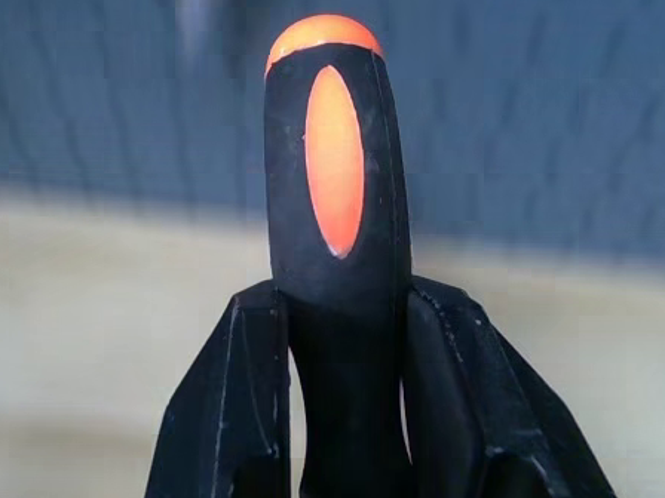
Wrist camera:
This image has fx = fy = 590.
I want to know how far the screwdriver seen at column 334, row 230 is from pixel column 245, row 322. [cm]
2.0
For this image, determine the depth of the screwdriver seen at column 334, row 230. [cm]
9.1
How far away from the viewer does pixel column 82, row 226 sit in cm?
24.3
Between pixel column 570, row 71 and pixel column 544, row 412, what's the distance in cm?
14.7
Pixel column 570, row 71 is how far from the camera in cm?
18.7
